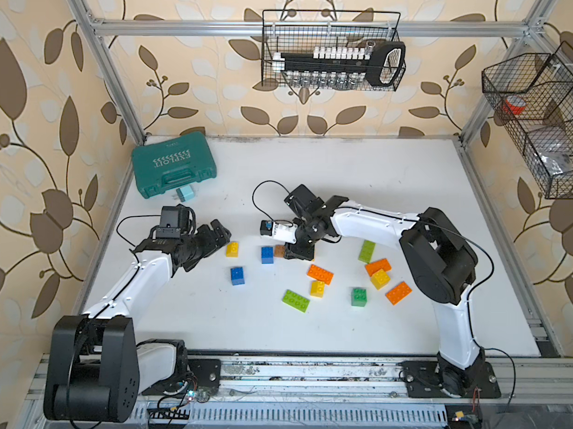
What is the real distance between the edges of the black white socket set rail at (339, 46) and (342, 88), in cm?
11.0
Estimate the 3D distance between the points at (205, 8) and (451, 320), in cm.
90.7
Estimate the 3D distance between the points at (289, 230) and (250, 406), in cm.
38.1
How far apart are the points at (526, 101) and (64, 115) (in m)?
1.176
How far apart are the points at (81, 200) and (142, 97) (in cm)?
39.4
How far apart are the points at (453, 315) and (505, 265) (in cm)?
48.4
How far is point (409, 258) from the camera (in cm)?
53.7
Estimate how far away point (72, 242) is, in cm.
88.2
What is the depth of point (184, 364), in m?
0.686
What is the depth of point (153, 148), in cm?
113.1
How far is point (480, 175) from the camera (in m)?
1.186
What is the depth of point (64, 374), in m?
0.413
